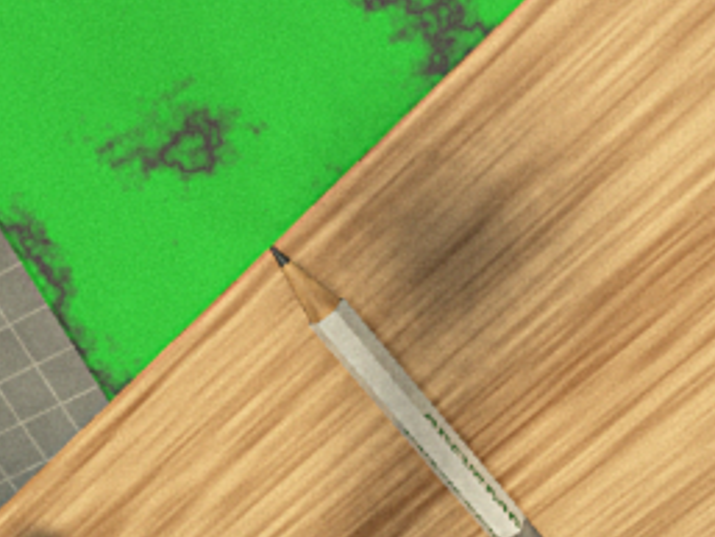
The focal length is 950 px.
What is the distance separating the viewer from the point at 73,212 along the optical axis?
17.7cm

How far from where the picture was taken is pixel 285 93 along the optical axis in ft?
0.570

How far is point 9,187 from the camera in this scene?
0.576ft

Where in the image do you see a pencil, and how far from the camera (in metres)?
(413,415), 0.182 metres

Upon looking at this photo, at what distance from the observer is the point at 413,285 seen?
0.184 m

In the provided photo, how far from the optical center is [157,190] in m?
0.177

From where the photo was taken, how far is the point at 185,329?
0.605ft

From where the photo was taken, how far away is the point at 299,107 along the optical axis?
174mm
